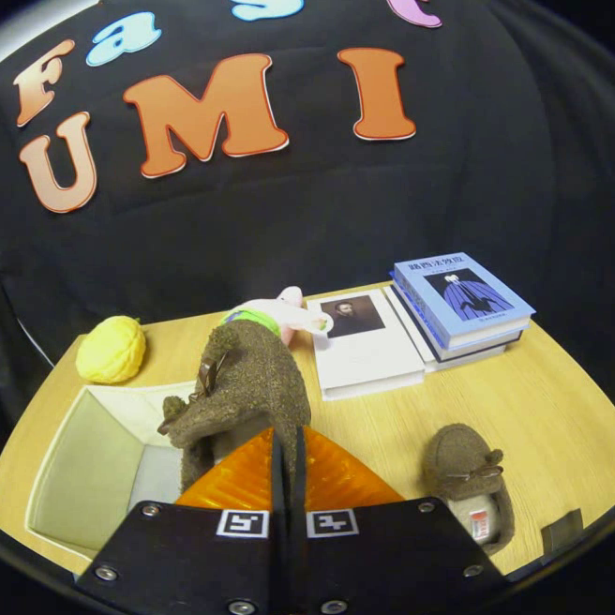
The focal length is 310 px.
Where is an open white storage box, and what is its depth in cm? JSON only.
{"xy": [94, 467], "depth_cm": 26.7}
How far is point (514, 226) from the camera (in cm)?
70.4
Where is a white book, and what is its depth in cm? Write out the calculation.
Position in the image: (364, 345)
Edge pixels: (314, 351), (408, 334)
Size in pixels = sqrt((408 - 314)**2 + (351 - 334)**2) = 96 px
True size ~ 16.0 cm
Distance from the camera = focal length * true size / size in pixels = 310 * 16.0 / 96 = 51.7 cm
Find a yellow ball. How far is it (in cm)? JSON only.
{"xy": [112, 349], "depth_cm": 54.0}
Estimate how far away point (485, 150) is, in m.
0.59
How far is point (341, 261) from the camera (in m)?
0.78
